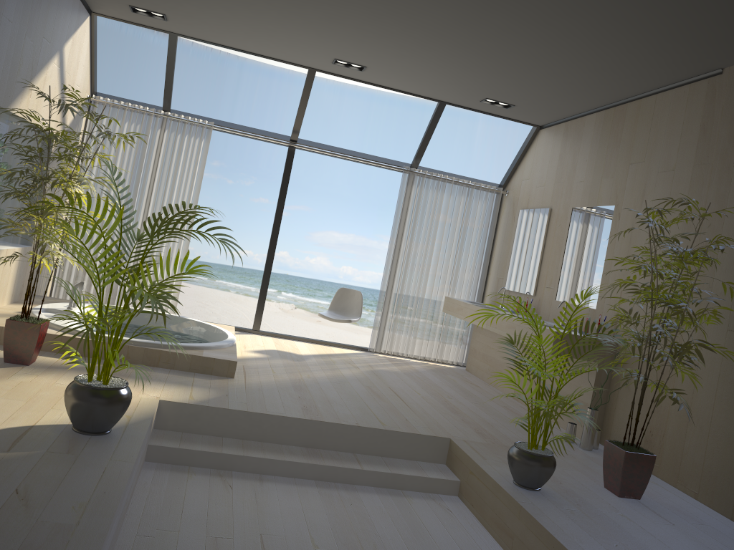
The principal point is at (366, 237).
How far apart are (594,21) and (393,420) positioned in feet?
9.44

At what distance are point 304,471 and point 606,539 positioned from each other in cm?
163

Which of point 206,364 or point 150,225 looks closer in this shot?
point 150,225

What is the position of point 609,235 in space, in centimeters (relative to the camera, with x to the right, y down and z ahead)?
(198, -1, 517)

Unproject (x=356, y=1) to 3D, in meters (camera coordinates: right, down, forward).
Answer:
(-0.07, -1.61, 4.34)

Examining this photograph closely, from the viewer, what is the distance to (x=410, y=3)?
420 cm

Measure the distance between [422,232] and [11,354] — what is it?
14.2ft

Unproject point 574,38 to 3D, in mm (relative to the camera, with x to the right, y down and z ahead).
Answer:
(1391, -1332, 4252)

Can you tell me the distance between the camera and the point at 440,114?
6.63 m

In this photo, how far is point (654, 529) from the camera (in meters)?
3.14

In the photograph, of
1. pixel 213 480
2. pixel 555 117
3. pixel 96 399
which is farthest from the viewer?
pixel 555 117

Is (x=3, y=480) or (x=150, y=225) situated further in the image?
(x=150, y=225)

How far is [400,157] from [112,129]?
455 inches

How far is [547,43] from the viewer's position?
443 centimetres

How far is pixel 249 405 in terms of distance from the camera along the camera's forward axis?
396 cm

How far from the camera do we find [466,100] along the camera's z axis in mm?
6308

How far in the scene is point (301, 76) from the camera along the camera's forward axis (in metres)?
17.1

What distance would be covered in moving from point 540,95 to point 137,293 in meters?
4.17

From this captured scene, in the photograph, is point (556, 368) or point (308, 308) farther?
point (308, 308)

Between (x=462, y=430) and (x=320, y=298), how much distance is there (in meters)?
12.9

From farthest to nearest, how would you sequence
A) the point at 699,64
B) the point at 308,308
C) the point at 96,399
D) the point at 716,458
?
the point at 308,308, the point at 699,64, the point at 716,458, the point at 96,399

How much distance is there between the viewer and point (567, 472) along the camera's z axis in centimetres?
385

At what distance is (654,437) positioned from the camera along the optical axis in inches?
167
